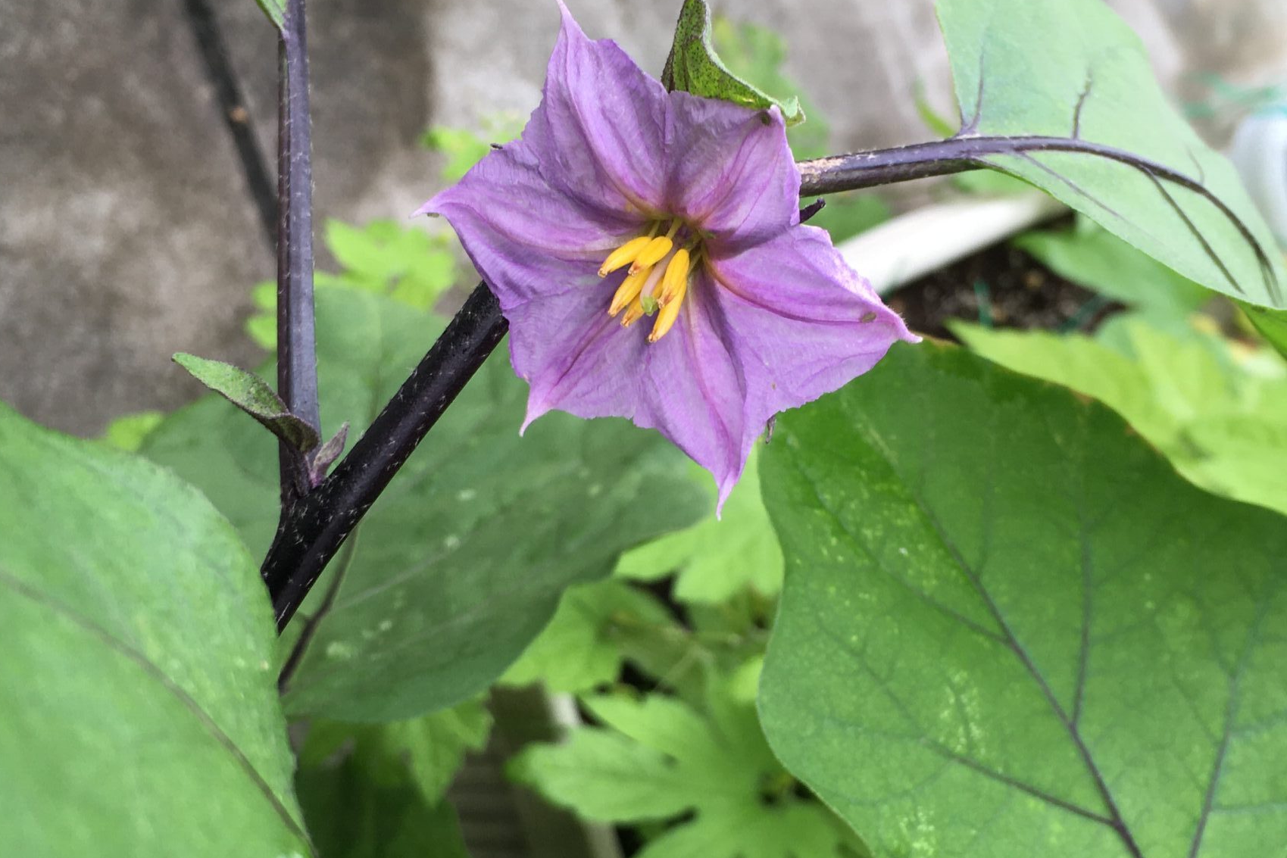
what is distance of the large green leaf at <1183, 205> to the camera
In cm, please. 25.9
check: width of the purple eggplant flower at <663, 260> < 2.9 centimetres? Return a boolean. False
